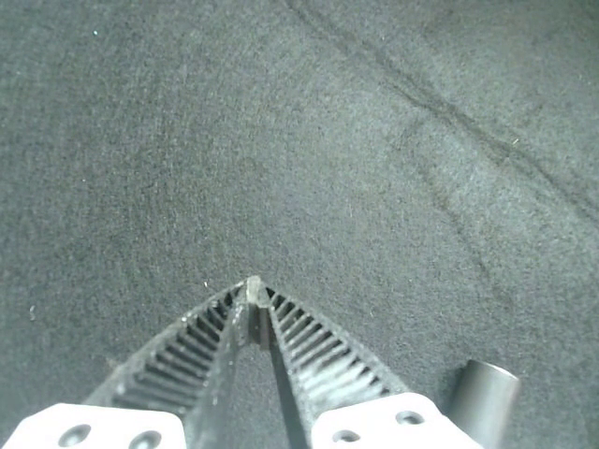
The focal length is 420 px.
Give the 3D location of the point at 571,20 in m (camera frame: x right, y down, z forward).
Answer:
(0.132, -0.094, 0.200)

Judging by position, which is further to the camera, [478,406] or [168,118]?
[168,118]

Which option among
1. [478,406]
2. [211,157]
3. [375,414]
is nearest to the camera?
[375,414]

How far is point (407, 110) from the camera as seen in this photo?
180 mm

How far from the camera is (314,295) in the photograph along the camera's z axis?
156mm

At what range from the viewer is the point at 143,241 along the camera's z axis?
0.16m

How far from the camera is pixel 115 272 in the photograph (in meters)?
0.15

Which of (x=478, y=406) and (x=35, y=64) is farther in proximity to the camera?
(x=35, y=64)

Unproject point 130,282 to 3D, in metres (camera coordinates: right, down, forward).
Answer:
(-0.057, 0.023, 0.153)

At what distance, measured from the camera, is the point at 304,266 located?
159mm

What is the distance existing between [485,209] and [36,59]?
0.632ft

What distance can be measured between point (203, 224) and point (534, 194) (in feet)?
0.44

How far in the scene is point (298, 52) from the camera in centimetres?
18.5

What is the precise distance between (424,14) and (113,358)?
192mm

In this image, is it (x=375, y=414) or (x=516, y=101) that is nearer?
(x=375, y=414)

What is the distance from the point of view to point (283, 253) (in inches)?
6.28

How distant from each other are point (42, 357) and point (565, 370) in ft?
0.60

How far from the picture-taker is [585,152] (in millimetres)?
180

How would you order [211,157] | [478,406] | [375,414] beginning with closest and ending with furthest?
[375,414] < [478,406] < [211,157]

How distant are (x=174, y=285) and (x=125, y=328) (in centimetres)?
2.1

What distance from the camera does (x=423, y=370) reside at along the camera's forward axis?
0.495ft

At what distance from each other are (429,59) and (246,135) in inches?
3.47

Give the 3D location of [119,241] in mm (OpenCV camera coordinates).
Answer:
(-63, 9, 156)
